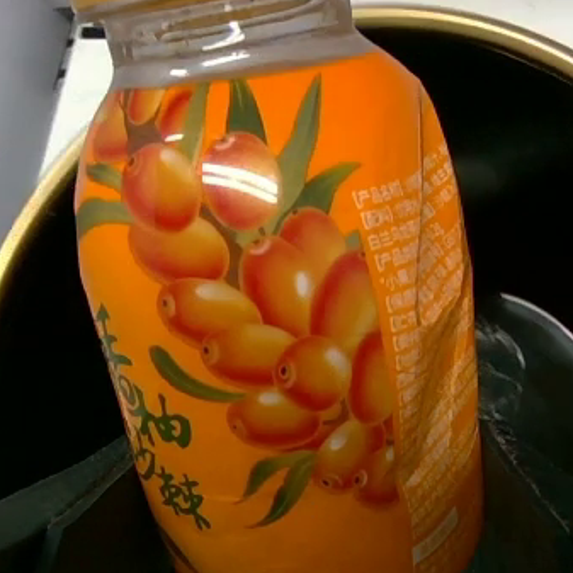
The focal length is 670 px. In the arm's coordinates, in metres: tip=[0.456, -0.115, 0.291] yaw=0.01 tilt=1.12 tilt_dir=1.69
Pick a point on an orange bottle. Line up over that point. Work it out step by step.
Orange bottle: pixel (281, 335)
Going straight down, the gripper lands at: (328, 433)
Error right in the picture ≈ 0.011 m (measured in the arm's xy plane; from this camera angle, the point appears left of the landing spot)
Error up in the picture ≈ 0.005 m
Picture right, in the arm's axes = (cos(yaw), sin(yaw)) = (cos(0.01), sin(0.01)) = (1.000, 0.010)
Picture up, in the arm's axes = (-sin(yaw), cos(yaw)) = (-0.010, 1.000)
Move = error right * picture right + error up * picture up = 0.011 * (1.000, 0.010) + 0.005 * (-0.010, 1.000) = (0.011, 0.005) m
Target = tip + move = (0.456, -0.115) + (0.011, 0.005) = (0.467, -0.110) m
Length of the move = sqrt(0.011^2 + 0.005^2) = 0.012 m
Already lined up (within 0.02 m)? 0.012 < 0.02, so yes
